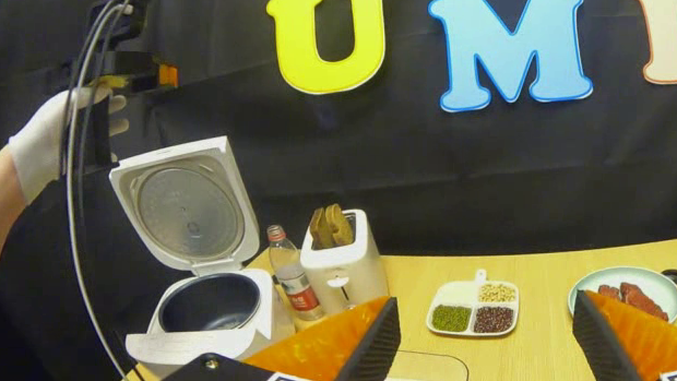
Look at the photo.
**How far does the white toaster near (343, 266) lie from the point of view of this shot? Tell me briefly.**
Estimated at 0.562 m.

**What's the extra depth of the surface at (511, 365) beyond the surface at (348, 326)? Answer in a sentence.**
The surface at (511, 365) is 0.277 m farther back.

**At what distance from the camera does the small bottle near (293, 284) appear? Answer in a sentence.**
That's 0.614 m.

**How far are the small bottle near (293, 284) and the white toaster near (343, 266) from each other? Tell me briefly.**
About 0.118 m.

**Estimate the distance that separates the surface at (348, 326) and the surface at (507, 322). Answer in a sentence.**
It's about 0.467 m.

**What's the distance from my viewpoint to the surface at (670, 367)? Tell me briefly.**
0.053 m.

**Depth of the surface at (466, 371) from the viewer? Tell me briefly.**
Approximately 0.339 m.

**What is the distance between the camera and the surface at (379, 10)? Answer in a sentence.**
It's about 0.678 m away.

